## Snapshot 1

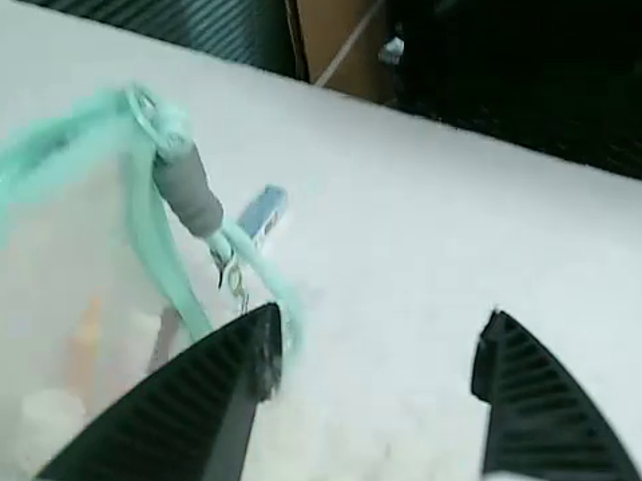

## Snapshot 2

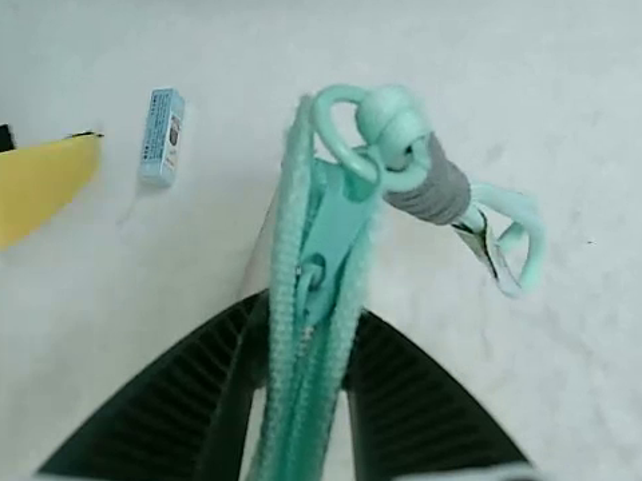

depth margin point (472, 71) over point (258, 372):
218 millimetres
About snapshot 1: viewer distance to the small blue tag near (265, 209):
405 millimetres
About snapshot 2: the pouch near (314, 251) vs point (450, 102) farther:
Point (450, 102)
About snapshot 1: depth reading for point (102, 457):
88 millimetres
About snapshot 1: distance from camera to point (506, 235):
397 millimetres
